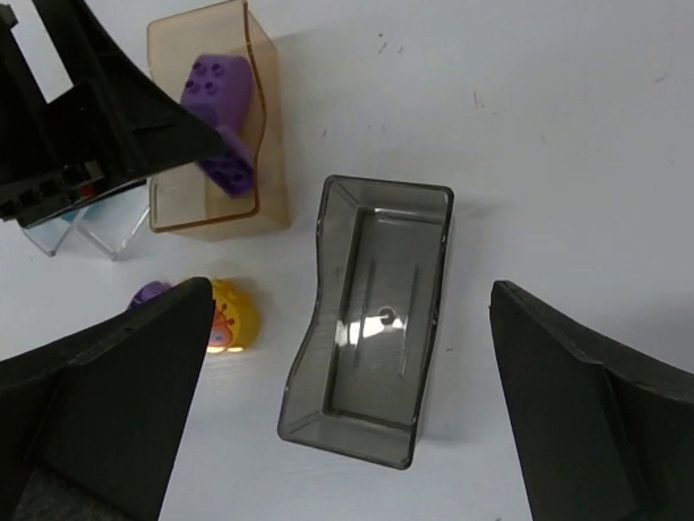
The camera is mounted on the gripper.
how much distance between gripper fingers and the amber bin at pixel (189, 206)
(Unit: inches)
9.7 inches.
